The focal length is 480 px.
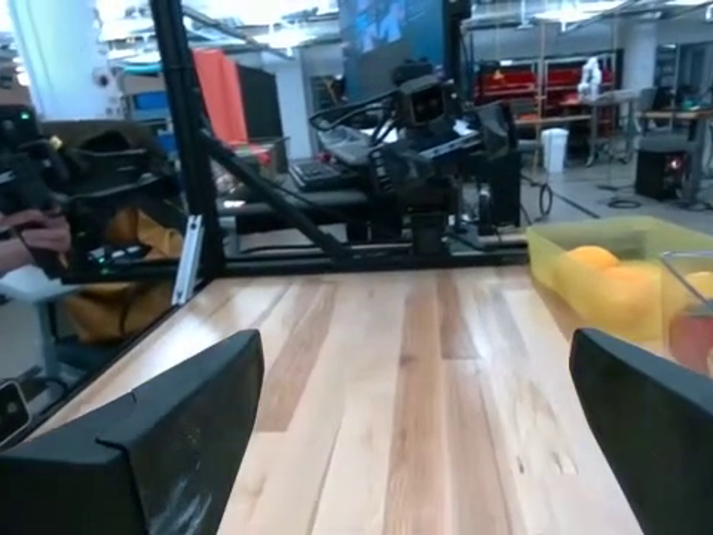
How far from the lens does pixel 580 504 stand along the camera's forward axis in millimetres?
285

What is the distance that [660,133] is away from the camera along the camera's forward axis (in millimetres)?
4384

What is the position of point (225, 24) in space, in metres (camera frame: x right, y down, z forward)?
(-1.121, -2.077, 4.134)

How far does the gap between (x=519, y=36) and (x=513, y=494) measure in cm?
515.2

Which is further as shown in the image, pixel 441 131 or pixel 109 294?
pixel 109 294

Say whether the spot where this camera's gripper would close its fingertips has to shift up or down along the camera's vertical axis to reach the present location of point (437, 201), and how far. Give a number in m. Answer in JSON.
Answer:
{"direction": "up", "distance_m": 0.124}

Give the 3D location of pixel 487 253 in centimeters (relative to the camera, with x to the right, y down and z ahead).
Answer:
(21.1, -2.3, 76.2)

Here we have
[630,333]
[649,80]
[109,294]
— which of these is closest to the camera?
[630,333]

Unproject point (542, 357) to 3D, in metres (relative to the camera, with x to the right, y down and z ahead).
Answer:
(0.179, 0.086, 0.451)

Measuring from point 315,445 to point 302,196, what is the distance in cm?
82.4

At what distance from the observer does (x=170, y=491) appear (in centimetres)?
6.9

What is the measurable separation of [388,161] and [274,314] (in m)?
0.25

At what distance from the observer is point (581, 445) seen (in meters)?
0.33

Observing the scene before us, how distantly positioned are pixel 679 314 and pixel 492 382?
0.610 feet

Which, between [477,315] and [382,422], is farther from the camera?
[477,315]

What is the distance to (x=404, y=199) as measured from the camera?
30.23 inches

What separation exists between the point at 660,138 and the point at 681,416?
16.976 ft

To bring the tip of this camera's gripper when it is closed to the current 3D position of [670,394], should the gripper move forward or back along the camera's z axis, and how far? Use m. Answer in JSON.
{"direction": "back", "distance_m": 0.036}

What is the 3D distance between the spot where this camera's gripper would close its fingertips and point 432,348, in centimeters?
39.5

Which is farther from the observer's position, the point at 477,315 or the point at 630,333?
the point at 477,315

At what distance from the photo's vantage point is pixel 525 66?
467.4 centimetres

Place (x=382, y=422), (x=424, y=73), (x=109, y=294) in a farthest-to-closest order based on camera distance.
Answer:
1. (x=109, y=294)
2. (x=424, y=73)
3. (x=382, y=422)

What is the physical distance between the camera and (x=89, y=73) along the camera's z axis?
12.298 ft

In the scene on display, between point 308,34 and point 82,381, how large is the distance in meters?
4.20

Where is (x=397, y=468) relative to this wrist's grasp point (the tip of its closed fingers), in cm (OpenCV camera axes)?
(1.4, 12.1, 22.3)

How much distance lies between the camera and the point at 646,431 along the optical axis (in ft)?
0.26

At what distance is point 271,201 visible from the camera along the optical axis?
0.81 meters
